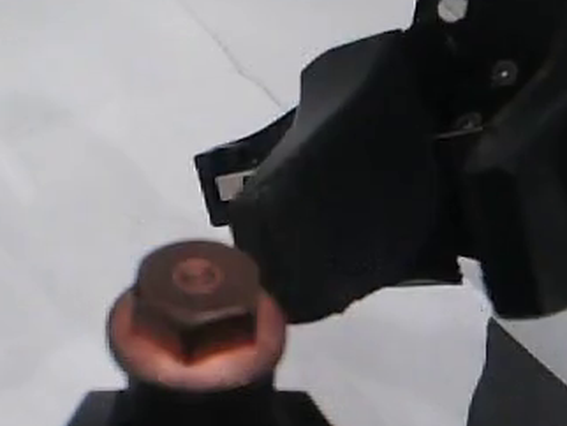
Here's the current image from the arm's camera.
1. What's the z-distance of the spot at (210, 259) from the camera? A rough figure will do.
10 centimetres.
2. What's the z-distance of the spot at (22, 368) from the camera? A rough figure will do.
32 centimetres.
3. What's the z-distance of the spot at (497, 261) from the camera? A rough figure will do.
15 centimetres.
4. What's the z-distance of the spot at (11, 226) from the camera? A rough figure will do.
37 centimetres.
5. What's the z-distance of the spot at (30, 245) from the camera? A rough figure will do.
37 centimetres.
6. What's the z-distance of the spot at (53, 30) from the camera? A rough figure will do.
52 centimetres.
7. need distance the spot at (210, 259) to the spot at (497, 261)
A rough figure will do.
7 centimetres.
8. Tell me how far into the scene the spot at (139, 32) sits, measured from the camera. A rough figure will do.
60 centimetres.
